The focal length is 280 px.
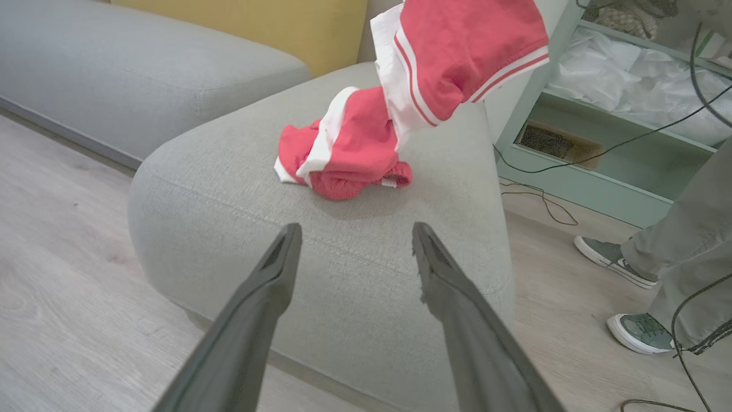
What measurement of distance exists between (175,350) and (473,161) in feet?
2.125

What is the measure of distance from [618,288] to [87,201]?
1.615 m

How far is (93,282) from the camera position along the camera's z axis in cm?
55.4

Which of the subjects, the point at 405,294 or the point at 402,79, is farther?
the point at 405,294

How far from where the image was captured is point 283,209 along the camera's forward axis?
34.0cm

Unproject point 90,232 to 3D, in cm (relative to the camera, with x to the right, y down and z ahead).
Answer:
(-65.2, 8.7, 64.3)

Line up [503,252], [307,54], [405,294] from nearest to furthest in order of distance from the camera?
[405,294], [503,252], [307,54]

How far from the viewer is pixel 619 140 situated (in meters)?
1.192

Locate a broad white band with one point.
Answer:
(325, 139)

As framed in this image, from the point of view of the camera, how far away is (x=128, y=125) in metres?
0.676

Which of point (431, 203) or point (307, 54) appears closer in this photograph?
point (431, 203)

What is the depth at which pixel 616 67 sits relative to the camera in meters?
1.003

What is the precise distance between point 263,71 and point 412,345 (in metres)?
0.771

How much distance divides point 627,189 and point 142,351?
5.832 feet

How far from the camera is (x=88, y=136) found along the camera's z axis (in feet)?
2.484

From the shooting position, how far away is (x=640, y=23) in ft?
3.106

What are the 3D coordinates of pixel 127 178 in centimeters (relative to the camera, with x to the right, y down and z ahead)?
(-70.0, -5.2, 80.9)

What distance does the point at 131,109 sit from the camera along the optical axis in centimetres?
65.0
